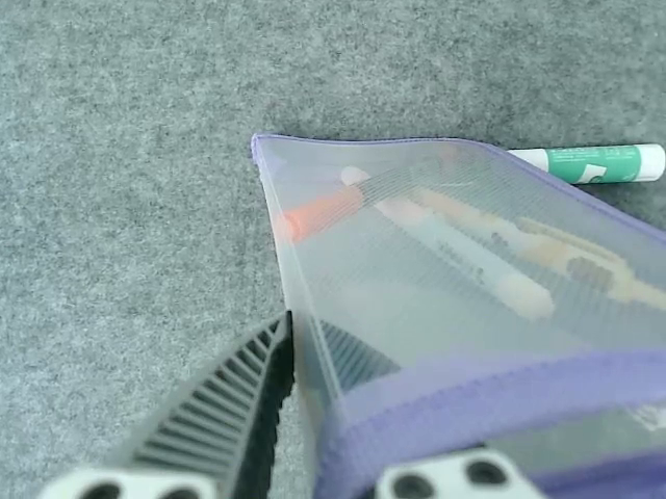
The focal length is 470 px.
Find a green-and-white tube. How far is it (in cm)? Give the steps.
Position in the image: (641, 161)
Opposite edges: (587, 147), (588, 182)
Size in pixels = sqrt((588 - 587)^2 + (182 - 147)^2) = 35 px
Physical size: about 1.8 cm
Depth = focal length * physical size / size in pixels = 470 * 1.8 / 35 = 24.2 cm
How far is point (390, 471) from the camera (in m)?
0.074
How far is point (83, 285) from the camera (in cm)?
27.6
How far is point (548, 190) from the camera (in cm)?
22.2
